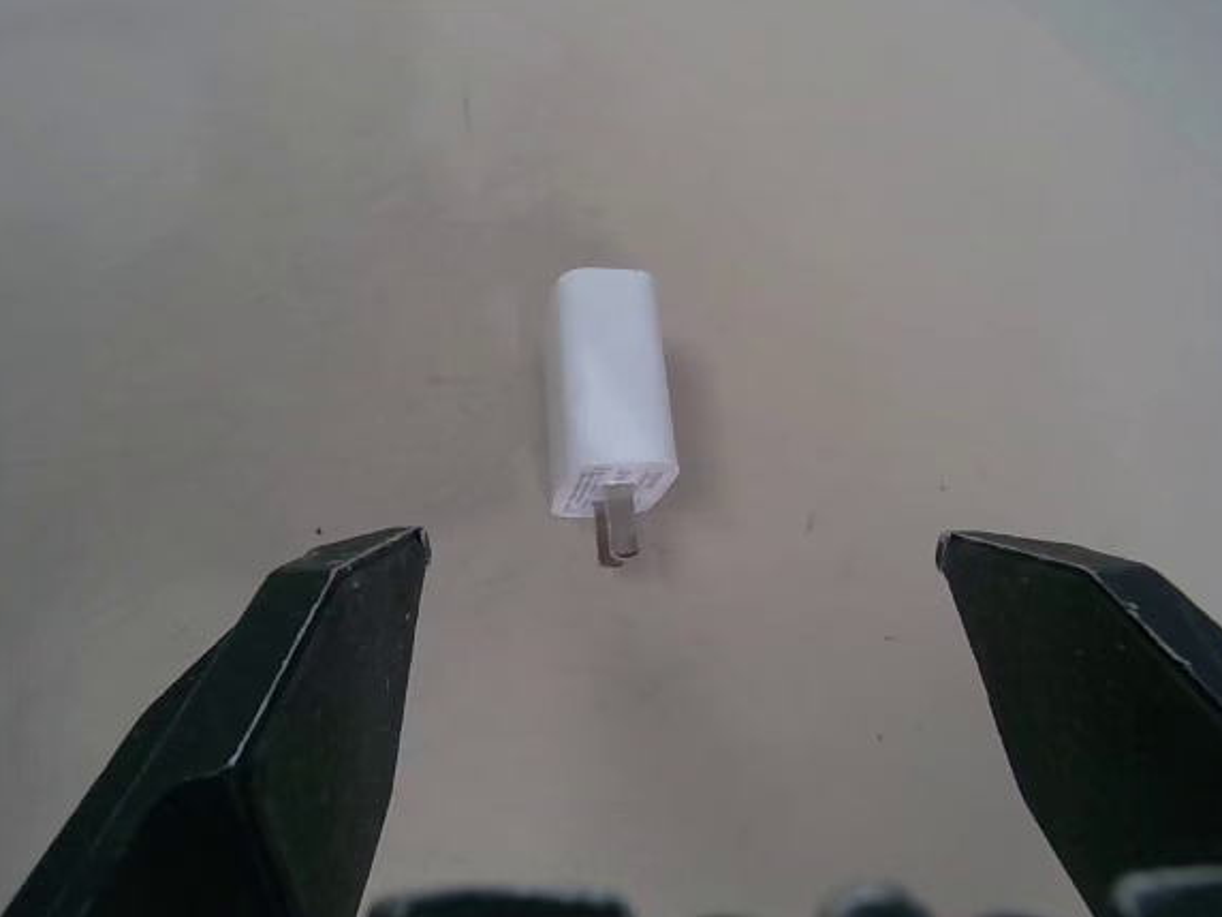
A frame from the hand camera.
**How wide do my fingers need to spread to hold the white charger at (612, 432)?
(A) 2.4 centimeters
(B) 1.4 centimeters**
(A)

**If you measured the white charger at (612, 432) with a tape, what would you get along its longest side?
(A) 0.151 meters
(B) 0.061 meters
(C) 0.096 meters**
(B)

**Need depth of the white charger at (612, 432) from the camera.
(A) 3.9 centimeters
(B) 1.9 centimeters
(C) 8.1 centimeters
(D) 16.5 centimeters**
(D)

